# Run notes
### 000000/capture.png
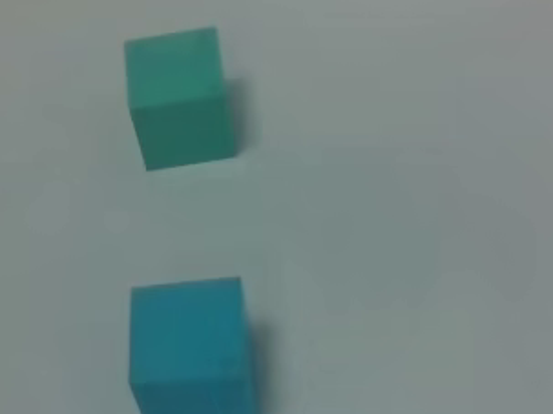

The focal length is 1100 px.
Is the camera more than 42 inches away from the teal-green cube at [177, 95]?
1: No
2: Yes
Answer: 1
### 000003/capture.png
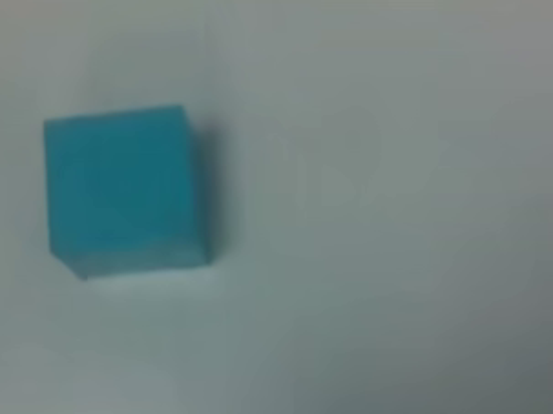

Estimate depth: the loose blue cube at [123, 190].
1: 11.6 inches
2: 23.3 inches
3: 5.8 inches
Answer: 1
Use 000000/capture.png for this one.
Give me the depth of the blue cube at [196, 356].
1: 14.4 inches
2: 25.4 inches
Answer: 1
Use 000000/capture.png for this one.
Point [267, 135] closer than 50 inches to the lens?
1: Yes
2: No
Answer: 1
